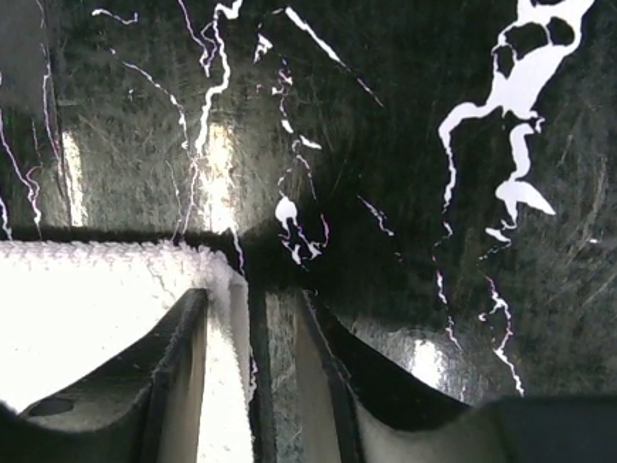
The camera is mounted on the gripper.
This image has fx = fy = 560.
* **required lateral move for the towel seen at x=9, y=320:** Left
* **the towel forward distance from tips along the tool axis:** 0.013 m
